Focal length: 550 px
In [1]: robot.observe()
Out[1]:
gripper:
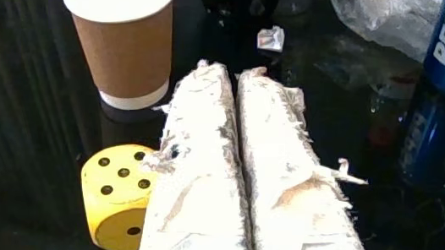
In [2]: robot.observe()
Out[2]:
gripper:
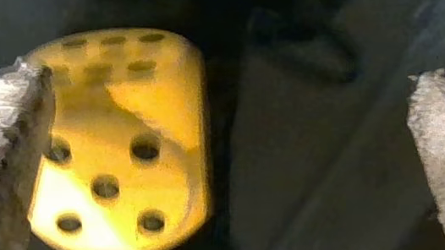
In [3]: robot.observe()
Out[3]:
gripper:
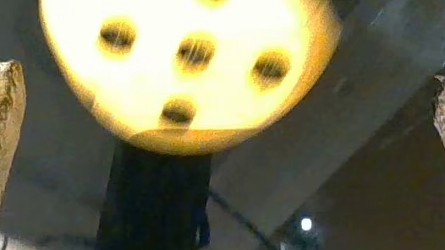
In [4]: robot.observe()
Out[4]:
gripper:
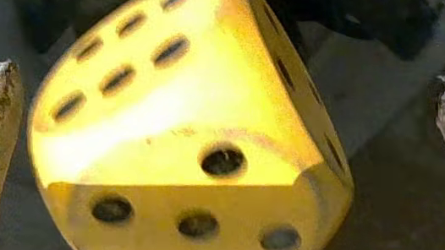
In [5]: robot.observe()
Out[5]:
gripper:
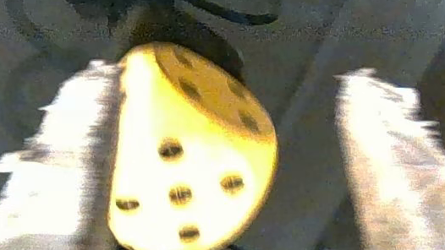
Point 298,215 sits 9 inches from the camera.
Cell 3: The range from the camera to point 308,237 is 9 inches.
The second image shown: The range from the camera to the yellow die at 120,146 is 6 inches.
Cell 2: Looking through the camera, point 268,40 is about 7 inches away.
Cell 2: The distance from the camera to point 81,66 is 6 inches.
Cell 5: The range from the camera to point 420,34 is 8 inches.
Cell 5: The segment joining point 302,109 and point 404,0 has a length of 2 inches.
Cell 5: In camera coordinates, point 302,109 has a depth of 8 inches.
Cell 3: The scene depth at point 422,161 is 8 inches.
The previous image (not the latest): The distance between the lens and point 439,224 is 7 inches.
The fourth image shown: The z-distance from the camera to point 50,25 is 5 inches.
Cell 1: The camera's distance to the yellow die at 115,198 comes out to 12 inches.
